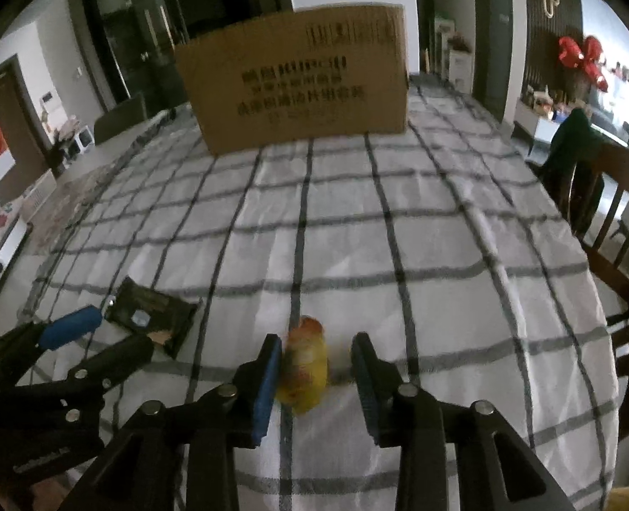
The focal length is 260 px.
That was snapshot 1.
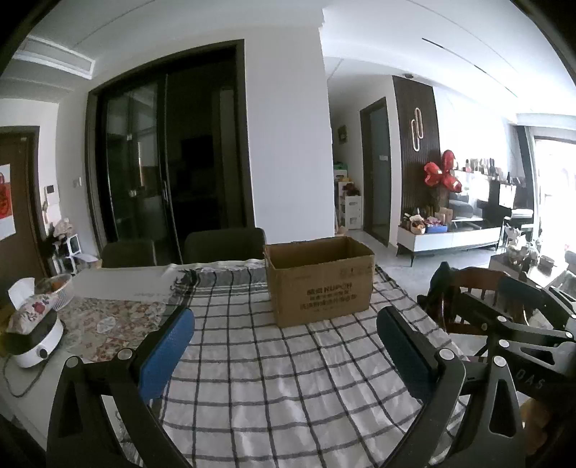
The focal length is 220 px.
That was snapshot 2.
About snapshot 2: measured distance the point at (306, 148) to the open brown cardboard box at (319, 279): 126 cm
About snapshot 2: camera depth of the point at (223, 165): 162 cm
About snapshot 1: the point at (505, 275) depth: 12 cm
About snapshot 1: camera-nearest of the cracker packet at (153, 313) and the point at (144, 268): the cracker packet at (153, 313)
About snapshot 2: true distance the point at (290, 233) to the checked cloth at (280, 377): 134 cm
